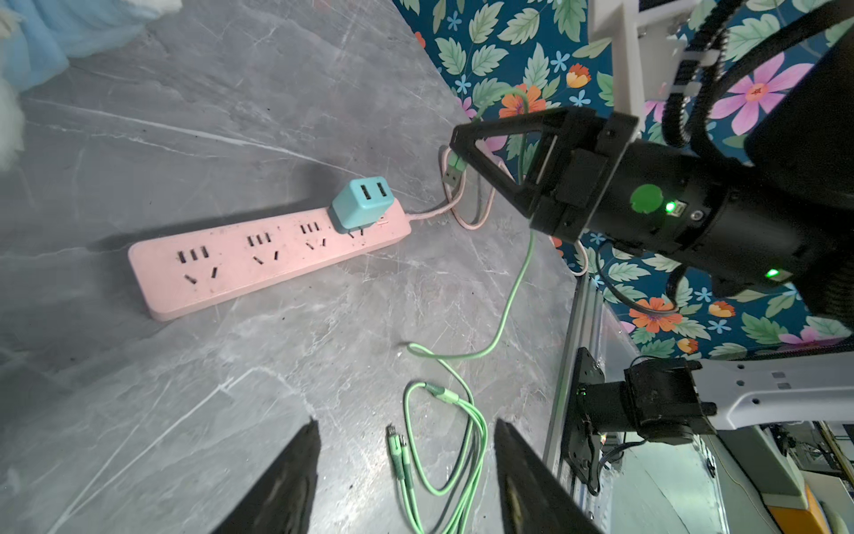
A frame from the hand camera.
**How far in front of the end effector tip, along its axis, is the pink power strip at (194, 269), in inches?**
4.2 in or so.

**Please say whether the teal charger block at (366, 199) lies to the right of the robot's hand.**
No

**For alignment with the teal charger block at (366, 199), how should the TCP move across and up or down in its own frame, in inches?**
The gripper should go 1.5 in to the left and 1.0 in up.

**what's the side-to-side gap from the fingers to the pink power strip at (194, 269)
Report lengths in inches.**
Around 5.5 in to the left.

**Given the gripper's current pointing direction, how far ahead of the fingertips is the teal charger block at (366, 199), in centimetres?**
It's 17.6 cm.

